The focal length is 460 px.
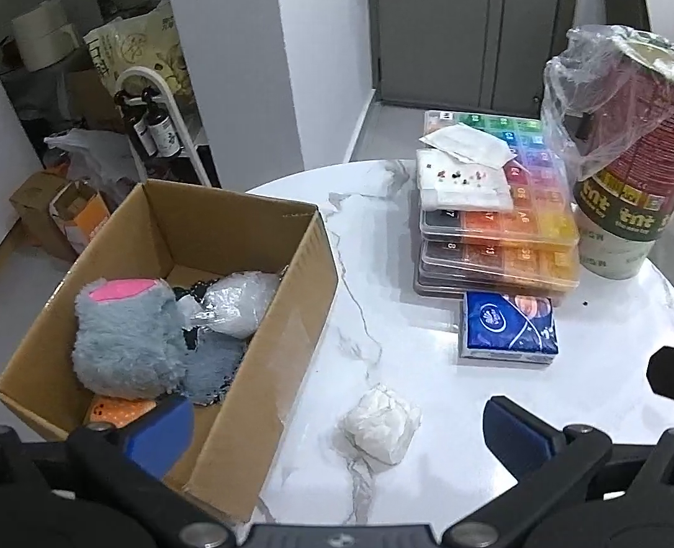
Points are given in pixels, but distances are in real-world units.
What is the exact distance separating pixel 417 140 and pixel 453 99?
305 mm

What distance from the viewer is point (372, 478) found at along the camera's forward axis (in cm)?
28.0

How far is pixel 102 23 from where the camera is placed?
162.0cm

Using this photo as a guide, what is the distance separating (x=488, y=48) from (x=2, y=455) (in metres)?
1.898

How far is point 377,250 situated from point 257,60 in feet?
2.244

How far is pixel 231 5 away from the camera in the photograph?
2.638 ft

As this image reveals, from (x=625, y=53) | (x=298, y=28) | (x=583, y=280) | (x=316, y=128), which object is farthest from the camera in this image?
(x=316, y=128)

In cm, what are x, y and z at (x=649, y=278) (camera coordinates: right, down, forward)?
(29.7, 0.1, 36.7)

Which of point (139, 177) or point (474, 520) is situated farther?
point (139, 177)

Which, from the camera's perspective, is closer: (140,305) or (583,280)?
(140,305)

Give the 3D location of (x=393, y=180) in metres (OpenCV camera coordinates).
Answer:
(0.059, -0.098, 0.475)

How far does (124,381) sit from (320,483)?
141mm

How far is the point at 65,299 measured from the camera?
276 mm

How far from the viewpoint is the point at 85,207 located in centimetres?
118.9

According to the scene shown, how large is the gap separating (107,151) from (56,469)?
1419mm

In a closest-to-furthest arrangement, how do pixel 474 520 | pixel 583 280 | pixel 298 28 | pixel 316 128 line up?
pixel 474 520, pixel 583 280, pixel 298 28, pixel 316 128

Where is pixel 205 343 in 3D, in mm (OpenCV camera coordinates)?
(-95, 49, 320)

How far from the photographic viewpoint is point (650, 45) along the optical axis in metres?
0.262

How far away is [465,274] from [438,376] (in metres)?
0.081

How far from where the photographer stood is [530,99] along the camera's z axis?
169.8 centimetres

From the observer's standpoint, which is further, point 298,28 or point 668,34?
point 668,34

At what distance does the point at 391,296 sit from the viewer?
1.234ft

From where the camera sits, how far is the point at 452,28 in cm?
156.8
